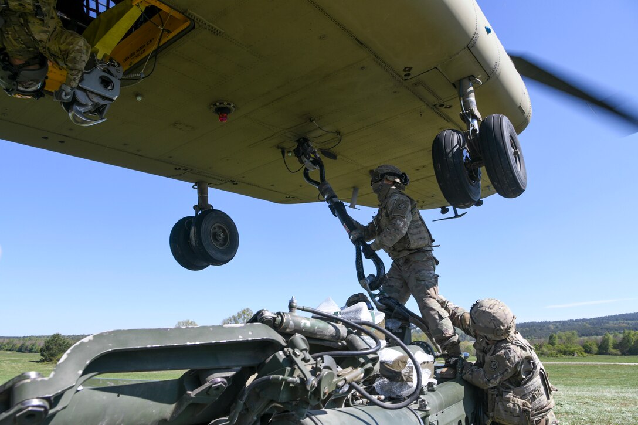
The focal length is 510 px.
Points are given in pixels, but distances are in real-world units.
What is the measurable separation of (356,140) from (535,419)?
3.75 m

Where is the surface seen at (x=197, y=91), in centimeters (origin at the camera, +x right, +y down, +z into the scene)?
(-120, -120, 501)

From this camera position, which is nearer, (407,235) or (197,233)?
(407,235)

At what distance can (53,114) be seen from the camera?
527 centimetres

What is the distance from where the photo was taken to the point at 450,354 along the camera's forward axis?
15.4 feet

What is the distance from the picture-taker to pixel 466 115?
207 inches

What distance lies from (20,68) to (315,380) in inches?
130

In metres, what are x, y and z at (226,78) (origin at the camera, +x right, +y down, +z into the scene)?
(-0.88, -1.27, 4.82)

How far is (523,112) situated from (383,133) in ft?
5.68

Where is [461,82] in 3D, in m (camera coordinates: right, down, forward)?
(1.46, -1.33, 5.17)

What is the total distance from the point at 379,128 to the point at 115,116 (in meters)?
2.98

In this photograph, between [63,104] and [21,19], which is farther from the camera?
[63,104]

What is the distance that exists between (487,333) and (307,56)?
2.82 m

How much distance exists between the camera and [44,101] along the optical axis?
197 inches

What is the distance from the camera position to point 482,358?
4.22 meters

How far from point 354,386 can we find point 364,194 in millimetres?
6201

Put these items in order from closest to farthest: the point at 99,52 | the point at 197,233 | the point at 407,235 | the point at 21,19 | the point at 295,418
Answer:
the point at 295,418 → the point at 21,19 → the point at 99,52 → the point at 407,235 → the point at 197,233

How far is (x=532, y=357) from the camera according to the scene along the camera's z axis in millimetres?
3961

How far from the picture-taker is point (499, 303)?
4.20m

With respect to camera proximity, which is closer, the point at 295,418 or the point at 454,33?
the point at 295,418

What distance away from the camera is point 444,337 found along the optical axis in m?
4.70

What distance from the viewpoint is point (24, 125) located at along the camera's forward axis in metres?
5.42

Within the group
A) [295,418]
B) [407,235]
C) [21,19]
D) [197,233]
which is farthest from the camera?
[197,233]
